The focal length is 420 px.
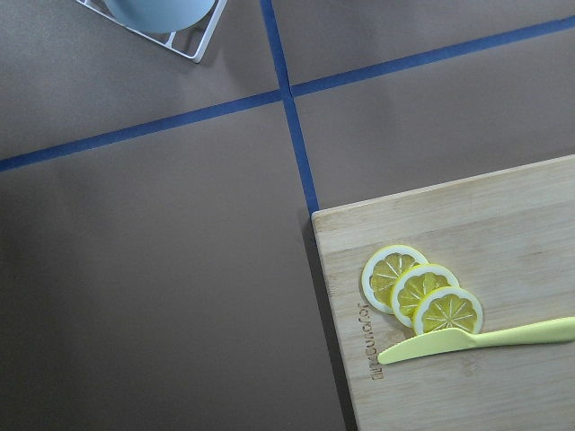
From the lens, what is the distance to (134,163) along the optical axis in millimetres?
373

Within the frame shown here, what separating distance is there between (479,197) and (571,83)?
0.12 metres

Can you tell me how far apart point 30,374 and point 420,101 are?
0.44 m

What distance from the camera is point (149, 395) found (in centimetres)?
39.1

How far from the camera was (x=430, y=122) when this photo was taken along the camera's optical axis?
358 mm

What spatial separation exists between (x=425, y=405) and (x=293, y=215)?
20.6 centimetres

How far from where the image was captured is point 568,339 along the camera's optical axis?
358 millimetres

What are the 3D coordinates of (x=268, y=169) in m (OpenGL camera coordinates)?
(-0.017, 0.043, -0.368)

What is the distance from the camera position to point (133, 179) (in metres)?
0.37

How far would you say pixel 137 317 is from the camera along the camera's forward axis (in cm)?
38.5

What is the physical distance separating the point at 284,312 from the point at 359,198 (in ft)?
0.40

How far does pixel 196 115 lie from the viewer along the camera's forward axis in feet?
1.20

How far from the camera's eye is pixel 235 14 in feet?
1.17

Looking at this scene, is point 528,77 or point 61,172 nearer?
point 528,77

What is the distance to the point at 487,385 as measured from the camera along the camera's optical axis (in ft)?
1.20

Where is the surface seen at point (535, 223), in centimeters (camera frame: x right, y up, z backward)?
(20.9, -0.4, -35.2)

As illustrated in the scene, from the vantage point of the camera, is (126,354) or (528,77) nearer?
(528,77)

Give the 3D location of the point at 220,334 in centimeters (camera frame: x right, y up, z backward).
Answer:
(-6.2, -10.7, -38.3)

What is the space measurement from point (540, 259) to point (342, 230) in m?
0.17

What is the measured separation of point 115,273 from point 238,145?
163mm
